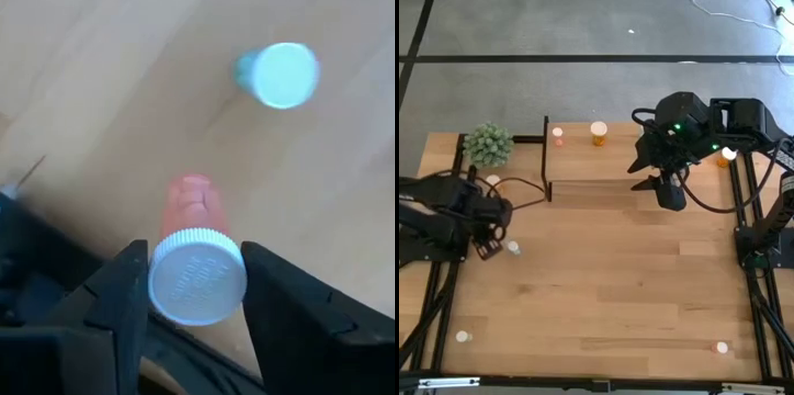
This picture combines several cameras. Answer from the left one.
checking depth order, the teal bottle at [278, 76] or the point at [56, 132] nearer the camera?
The teal bottle at [278, 76]
checking depth order, the point at [152, 159] or the pink-red bottle at [194, 264] nearer the camera?
The pink-red bottle at [194, 264]
Estimate how far from the lens the point at [21, 121] is. Roughly is fine.
8 in
Depth of the point at [326, 120] from the viewer? Roughly is fine.
9 in
How far away from the viewer does the point at [237, 148] sit? Roughly is fine.
9 in
depth from camera for the point at [386, 9]
Roughly is fine.
8 in
